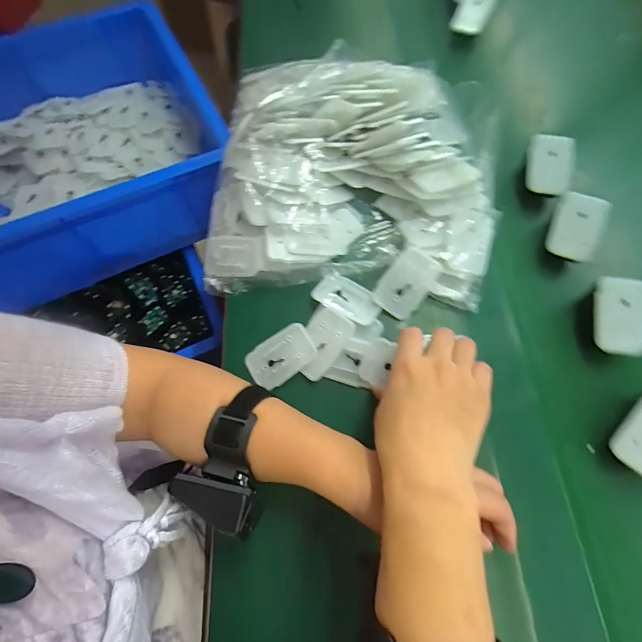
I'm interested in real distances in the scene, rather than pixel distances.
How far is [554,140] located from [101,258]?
0.58m

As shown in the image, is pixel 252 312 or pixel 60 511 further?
pixel 252 312

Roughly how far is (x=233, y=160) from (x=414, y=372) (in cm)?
31.3

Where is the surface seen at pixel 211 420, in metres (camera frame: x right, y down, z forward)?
(-0.085, 0.077, 0.253)

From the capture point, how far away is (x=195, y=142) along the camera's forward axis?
496 mm

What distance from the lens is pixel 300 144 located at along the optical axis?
0.35m

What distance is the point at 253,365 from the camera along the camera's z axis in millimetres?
324

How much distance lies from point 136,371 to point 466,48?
630mm

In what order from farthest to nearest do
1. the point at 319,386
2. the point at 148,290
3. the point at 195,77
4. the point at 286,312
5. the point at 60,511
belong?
the point at 148,290
the point at 195,77
the point at 286,312
the point at 319,386
the point at 60,511

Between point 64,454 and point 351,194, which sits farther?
point 351,194

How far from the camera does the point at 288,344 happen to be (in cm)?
32.1

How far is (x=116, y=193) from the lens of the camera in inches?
15.20

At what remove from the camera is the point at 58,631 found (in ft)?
0.55

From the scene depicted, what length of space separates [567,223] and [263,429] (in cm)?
35.2

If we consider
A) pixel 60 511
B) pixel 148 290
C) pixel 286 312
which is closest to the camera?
pixel 60 511

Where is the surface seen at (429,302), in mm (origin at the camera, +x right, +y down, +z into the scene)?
(111, -19, 332)

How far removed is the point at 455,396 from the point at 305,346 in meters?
0.15

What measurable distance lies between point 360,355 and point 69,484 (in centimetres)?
23.3

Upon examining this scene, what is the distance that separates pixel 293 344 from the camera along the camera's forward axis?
0.32m

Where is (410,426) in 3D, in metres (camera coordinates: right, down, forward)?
(0.057, 0.067, 0.209)

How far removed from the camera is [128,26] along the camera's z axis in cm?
51.6

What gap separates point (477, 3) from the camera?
434mm

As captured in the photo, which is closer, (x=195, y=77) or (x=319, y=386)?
(x=319, y=386)
